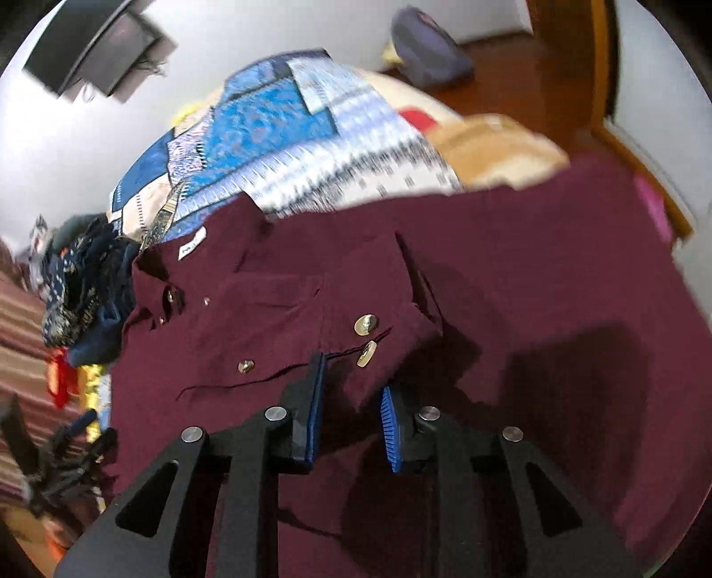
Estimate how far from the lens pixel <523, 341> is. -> About 4.7 inches
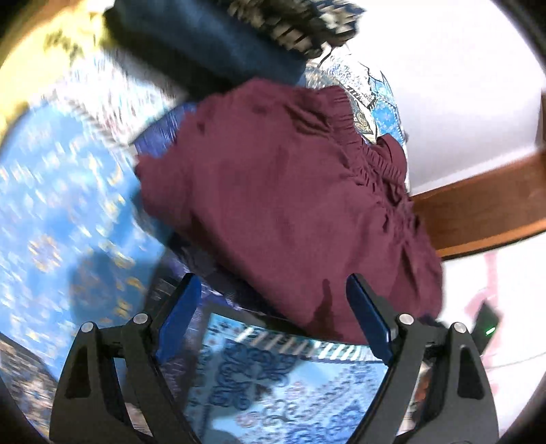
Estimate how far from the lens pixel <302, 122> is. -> About 6.4 inches
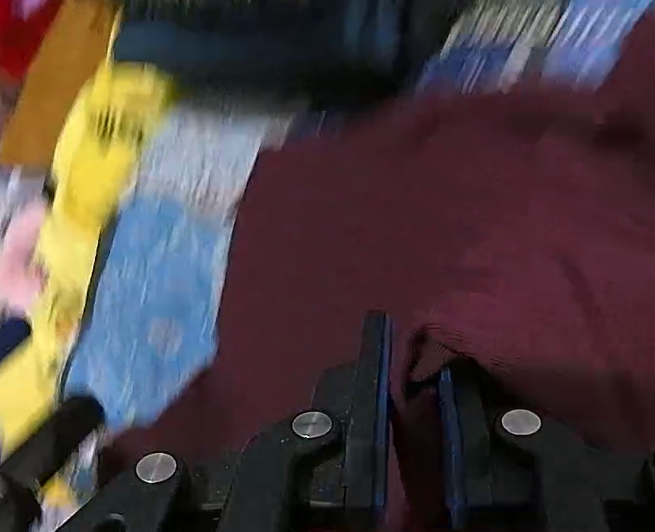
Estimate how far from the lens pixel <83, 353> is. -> About 16.3 inches
